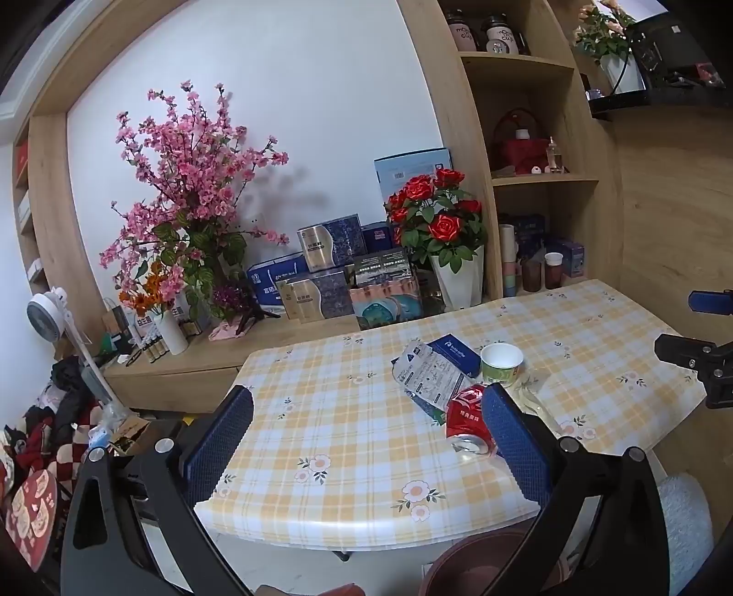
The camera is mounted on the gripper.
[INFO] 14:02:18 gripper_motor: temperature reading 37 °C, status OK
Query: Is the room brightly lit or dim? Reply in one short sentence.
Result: The room is brightly and fairly evenly lit.
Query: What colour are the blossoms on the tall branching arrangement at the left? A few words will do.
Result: Mostly pink
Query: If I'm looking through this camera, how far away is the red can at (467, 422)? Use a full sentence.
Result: In camera coordinates, the red can at (467, 422) has a depth of 14.9 in.
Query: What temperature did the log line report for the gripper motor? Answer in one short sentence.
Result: The gripper motor's temperature was 37 °C.
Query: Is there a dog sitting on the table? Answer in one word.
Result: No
